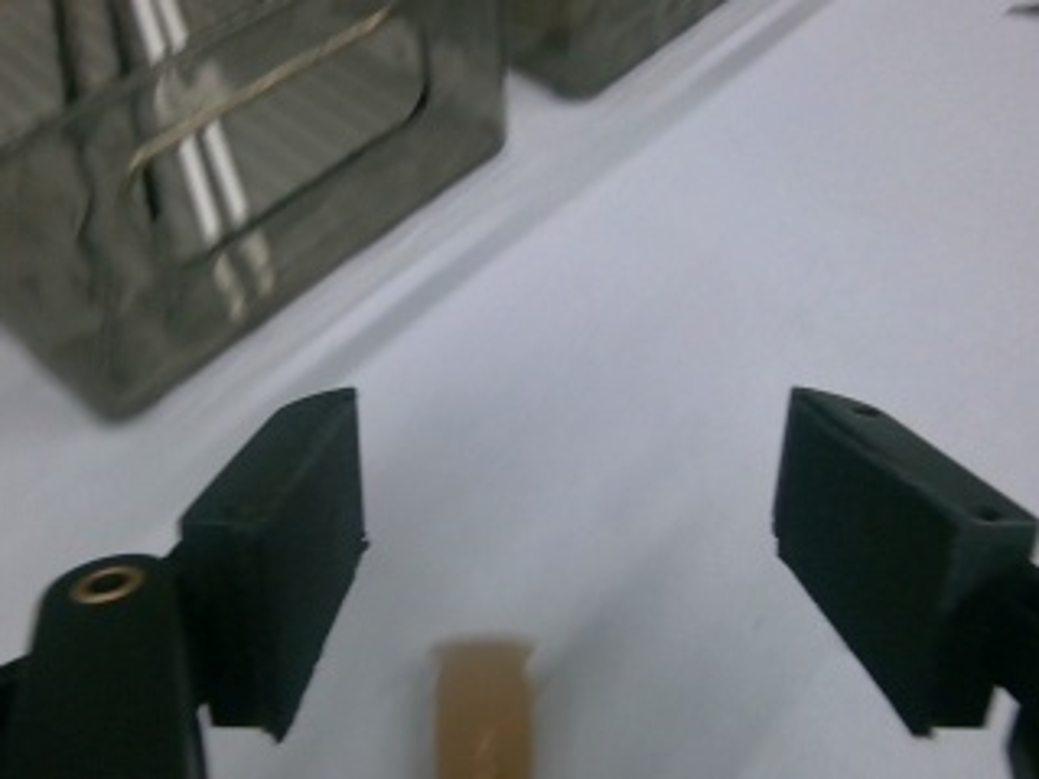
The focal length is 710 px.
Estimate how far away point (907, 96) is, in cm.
24.1
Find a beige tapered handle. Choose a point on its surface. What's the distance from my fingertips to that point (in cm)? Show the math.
Where the fingertips would meet: pixel (568, 438), depth ≈ 11.4 cm
Beige tapered handle: pixel (480, 686), depth ≈ 14.2 cm
Forward = object depth - fingertip depth = 14.2 - 11.4 = 2.8 cm
Right of the fingertips ≈ -1.5 cm
Down from the fingertips ≈ 5.2 cm
Total distance = √(forward² + right² + down²) = √(2.8² + (-1.5)² + 5.2²) = 6.1 cm
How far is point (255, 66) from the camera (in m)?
0.15
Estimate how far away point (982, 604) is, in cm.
6.8
